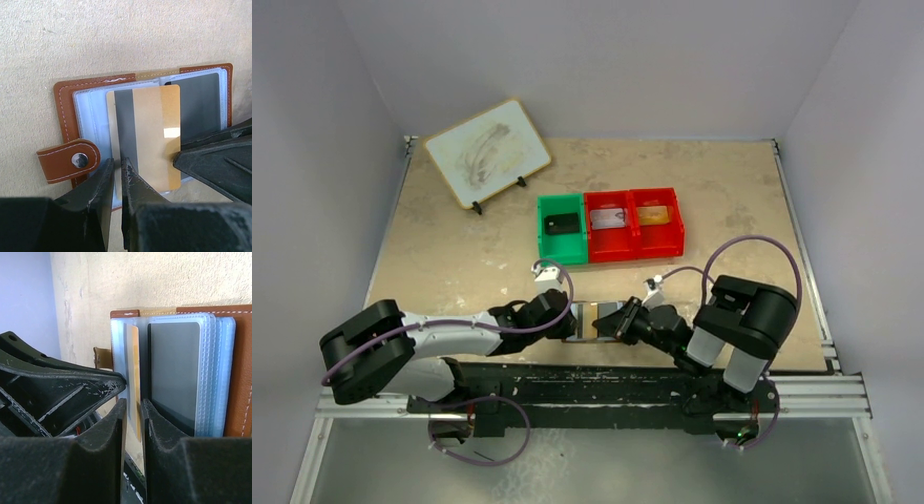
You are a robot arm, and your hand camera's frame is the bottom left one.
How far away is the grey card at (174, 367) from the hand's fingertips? The gap is 0.049 metres.
